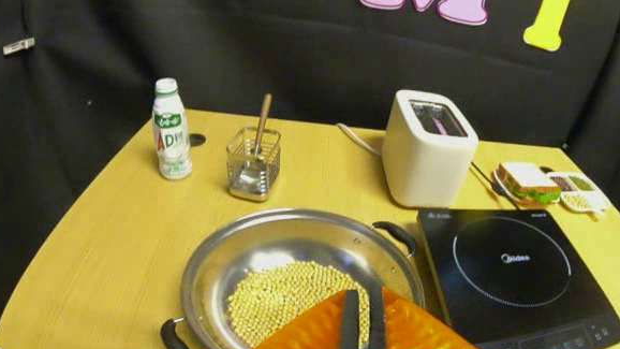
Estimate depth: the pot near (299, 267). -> 473 mm
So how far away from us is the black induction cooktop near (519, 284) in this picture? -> 386 mm
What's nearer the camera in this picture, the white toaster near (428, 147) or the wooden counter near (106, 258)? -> the wooden counter
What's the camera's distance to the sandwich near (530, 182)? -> 598 mm
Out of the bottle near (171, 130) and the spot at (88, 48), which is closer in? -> the bottle near (171, 130)
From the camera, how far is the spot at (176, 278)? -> 437 mm
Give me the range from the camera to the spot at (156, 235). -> 497 mm
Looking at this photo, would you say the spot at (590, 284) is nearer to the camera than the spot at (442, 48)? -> yep
